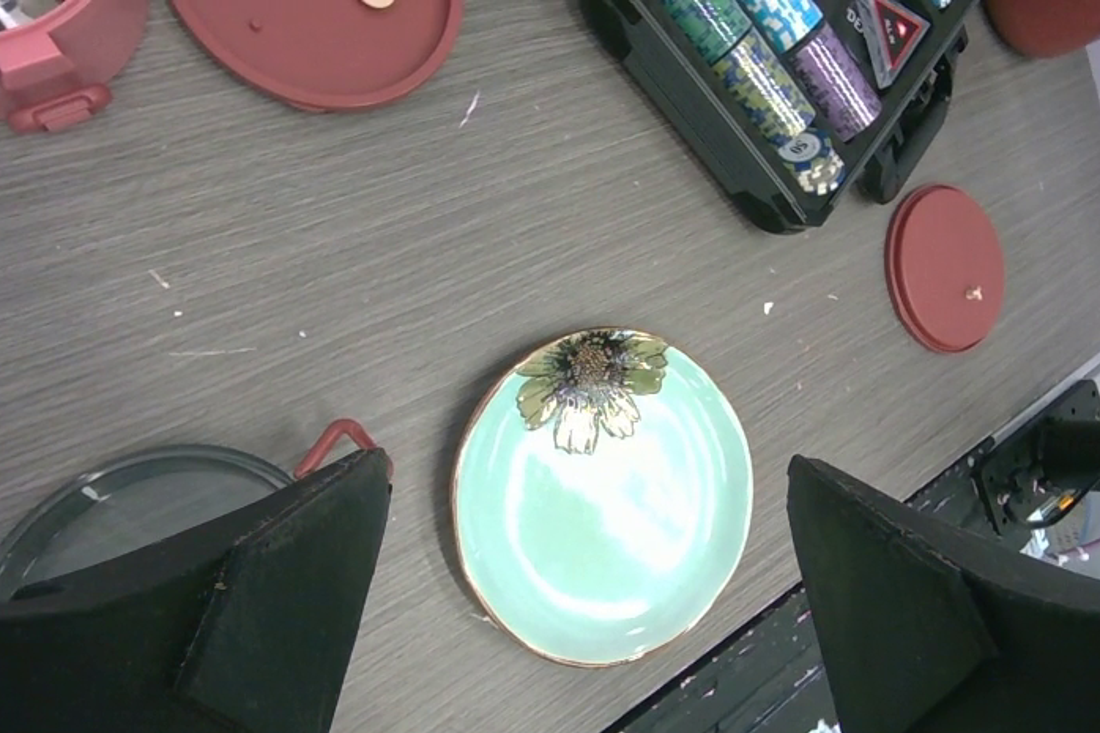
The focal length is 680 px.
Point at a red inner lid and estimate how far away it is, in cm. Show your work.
Location: (943, 245)
Edge pixels: (945, 186), (945, 352)
Span in the image = 352 − 186 = 166 px
True span ≈ 13.9 cm
Distance from the camera = focal length × true span ÷ span in the image = 680 × 13.9 ÷ 166 = 56.9 cm
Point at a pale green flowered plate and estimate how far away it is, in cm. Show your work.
Location: (604, 487)
Edge pixels: (471, 584), (732, 410)
Span in the image = √((732 − 471)² + (584 − 410)²) = 314 px
True span ≈ 19.5 cm
Distance from the camera = focal length × true span ÷ span in the image = 680 × 19.5 ÷ 314 = 42.2 cm
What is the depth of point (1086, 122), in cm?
69.0
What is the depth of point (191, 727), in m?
0.08
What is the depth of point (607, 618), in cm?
40.8
